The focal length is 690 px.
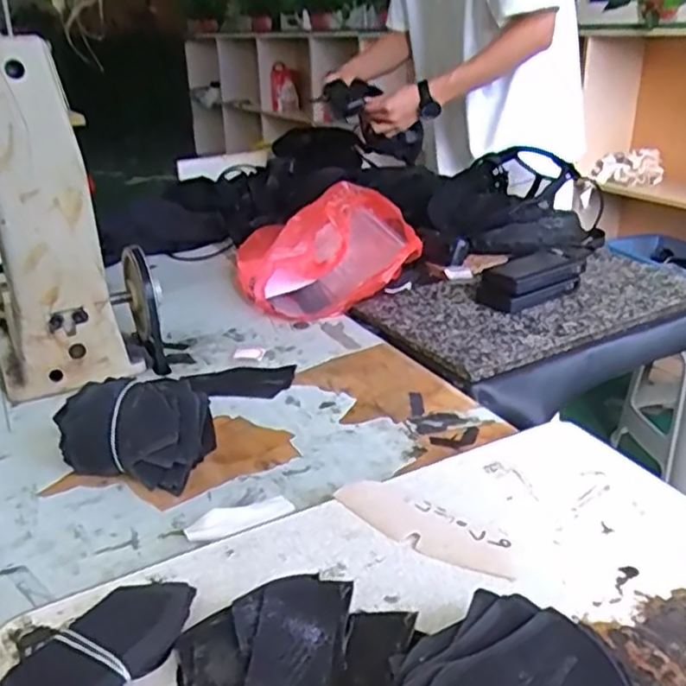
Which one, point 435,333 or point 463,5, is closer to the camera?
point 435,333

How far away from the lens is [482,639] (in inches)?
16.73

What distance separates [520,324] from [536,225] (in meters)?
0.360

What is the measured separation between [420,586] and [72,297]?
0.552m

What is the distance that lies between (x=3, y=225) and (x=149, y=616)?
50.5 cm

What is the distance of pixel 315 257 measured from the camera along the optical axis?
43.03 inches

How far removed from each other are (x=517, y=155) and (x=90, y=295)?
79.9 centimetres

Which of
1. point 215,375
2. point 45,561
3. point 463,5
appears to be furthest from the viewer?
point 463,5

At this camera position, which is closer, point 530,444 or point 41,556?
point 41,556

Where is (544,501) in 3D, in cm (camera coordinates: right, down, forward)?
(17.6, 13.8, 60.0)

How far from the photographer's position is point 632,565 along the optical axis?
0.528 meters

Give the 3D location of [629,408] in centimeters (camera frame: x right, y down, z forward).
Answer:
(83.0, 18.9, 199.7)

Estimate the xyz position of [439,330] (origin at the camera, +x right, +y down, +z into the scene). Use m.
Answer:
(0.132, -0.017, 0.947)

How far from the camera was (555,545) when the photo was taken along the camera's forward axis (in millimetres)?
551

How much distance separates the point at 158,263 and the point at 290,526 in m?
0.833

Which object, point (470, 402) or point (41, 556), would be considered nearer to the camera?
point (41, 556)

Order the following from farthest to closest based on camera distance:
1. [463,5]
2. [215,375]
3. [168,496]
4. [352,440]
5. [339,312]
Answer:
[463,5] > [339,312] > [215,375] > [352,440] > [168,496]

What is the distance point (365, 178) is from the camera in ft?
4.723

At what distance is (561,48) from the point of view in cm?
142.2

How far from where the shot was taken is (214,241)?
142.2 cm

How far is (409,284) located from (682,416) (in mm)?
942

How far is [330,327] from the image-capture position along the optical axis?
1.010 meters

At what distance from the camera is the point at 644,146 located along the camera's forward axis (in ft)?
8.152
